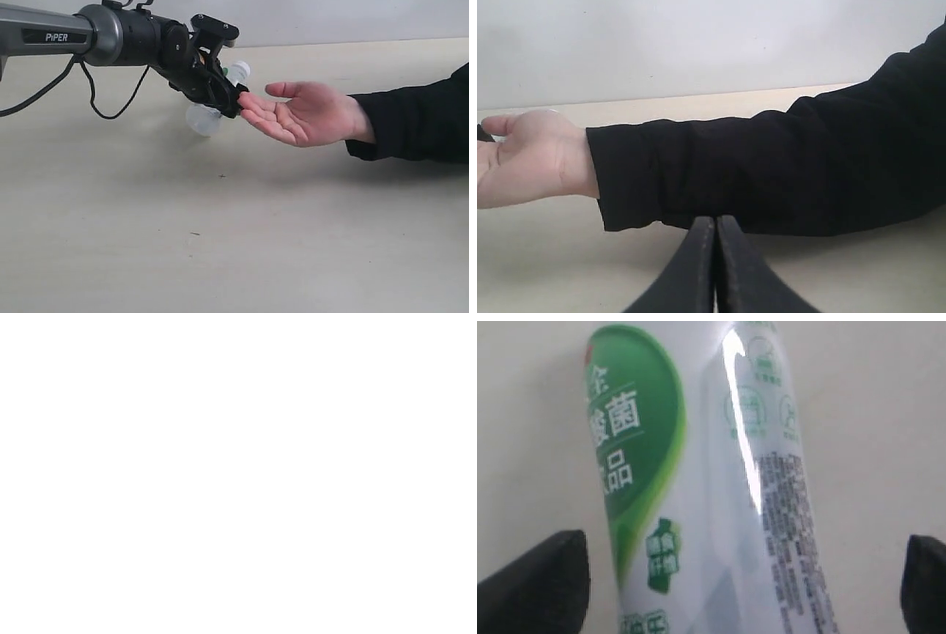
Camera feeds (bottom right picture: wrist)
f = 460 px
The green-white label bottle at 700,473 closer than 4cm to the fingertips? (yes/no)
yes
